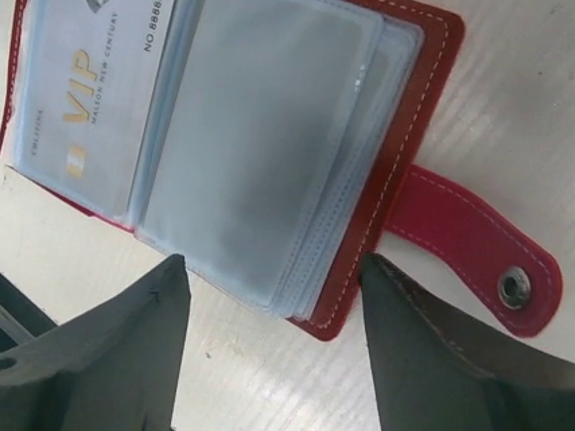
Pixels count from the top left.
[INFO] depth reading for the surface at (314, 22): 144 millimetres
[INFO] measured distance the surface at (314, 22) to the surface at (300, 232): 60 millimetres
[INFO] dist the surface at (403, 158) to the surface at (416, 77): 22 millimetres
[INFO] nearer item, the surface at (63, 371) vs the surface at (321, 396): the surface at (63, 371)
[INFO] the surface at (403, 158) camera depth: 147 millimetres
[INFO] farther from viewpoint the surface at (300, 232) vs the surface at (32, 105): the surface at (32, 105)
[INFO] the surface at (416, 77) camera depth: 141 millimetres
